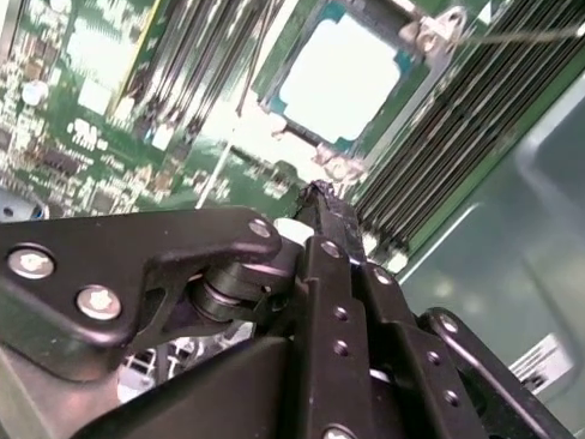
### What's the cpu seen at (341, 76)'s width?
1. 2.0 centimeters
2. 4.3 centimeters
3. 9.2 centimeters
2

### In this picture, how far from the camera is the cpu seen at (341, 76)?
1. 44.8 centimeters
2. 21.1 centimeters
2

